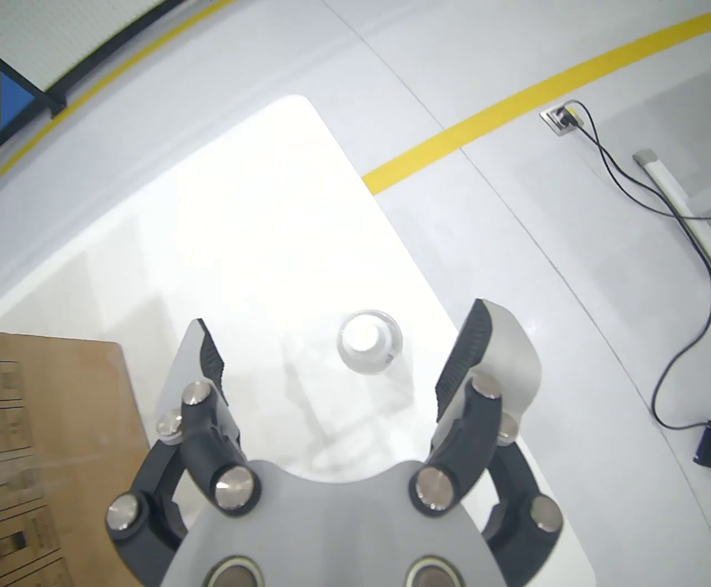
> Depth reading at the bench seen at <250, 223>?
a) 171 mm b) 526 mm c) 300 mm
c
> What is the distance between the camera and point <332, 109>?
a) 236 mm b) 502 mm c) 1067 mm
c
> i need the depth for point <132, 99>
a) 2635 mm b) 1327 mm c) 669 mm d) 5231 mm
b
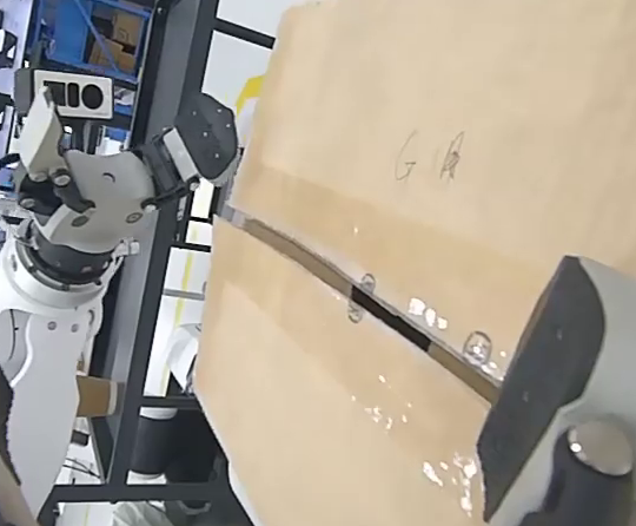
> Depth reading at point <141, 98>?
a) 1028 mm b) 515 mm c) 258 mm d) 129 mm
a
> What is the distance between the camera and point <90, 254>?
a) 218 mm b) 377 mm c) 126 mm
b
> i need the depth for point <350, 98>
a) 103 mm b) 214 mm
b
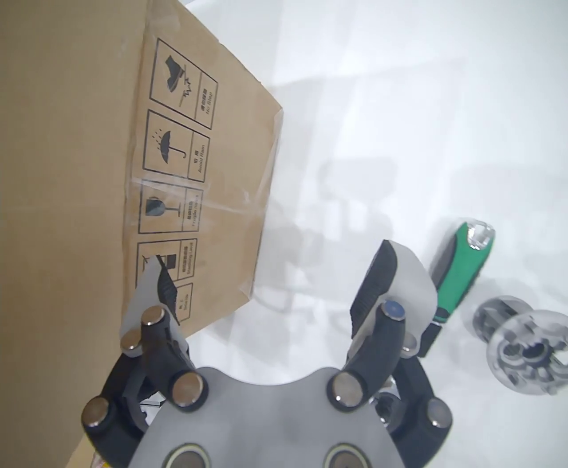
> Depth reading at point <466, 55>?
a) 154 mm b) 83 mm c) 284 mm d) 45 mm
a
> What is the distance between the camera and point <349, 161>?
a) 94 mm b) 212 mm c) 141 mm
b
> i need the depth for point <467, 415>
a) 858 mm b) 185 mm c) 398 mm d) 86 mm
b
